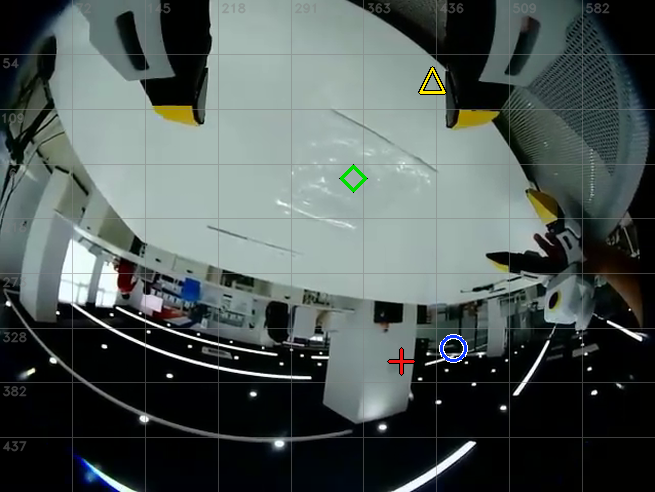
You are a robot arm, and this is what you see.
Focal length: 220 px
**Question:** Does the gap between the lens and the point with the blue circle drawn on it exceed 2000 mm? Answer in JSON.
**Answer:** {"answer": true}

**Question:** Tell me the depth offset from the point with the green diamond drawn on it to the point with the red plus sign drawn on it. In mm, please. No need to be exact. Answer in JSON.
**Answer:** {"answer_mm": 2209}

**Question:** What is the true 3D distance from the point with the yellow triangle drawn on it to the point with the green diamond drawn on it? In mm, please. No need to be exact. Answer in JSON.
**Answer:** {"answer_mm": 183}

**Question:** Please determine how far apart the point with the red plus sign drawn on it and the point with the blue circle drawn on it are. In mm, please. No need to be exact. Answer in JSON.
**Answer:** {"answer_mm": 3366}

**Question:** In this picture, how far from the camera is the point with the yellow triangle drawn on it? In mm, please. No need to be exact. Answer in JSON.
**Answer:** {"answer_mm": 141}

